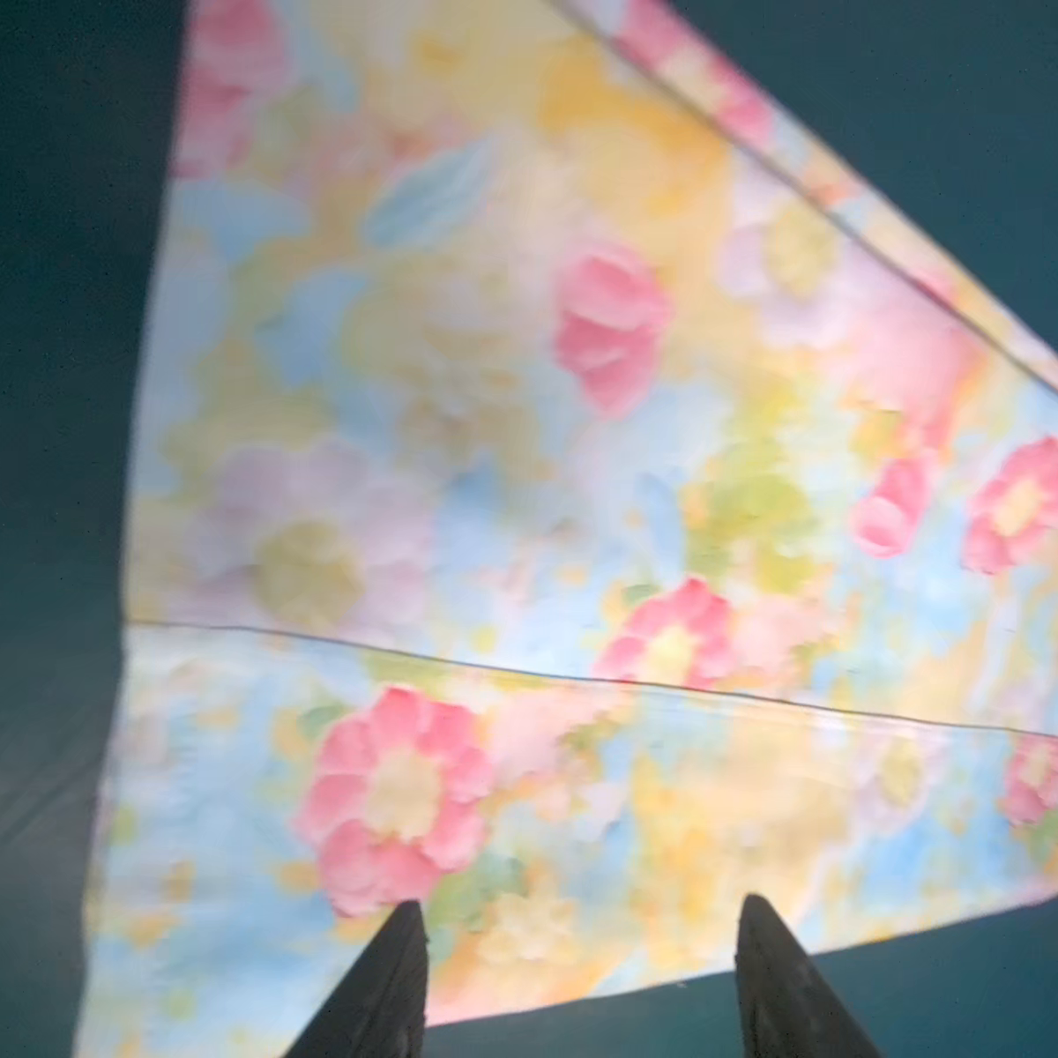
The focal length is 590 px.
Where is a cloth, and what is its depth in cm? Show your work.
Position in the image: (659, 567)
Endpoints: (632, 987), (708, 47)
Size in pixels = sqrt((708 - 632)^2 + (987 - 47)^2) = 943 px
Actual size ≈ 25.9 cm
Depth = focal length * actual size / size in pixels = 590 * 25.9 / 943 = 16.2 cm
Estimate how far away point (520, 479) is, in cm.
14.8
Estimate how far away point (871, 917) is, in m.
0.242
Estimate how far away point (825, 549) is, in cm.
19.1
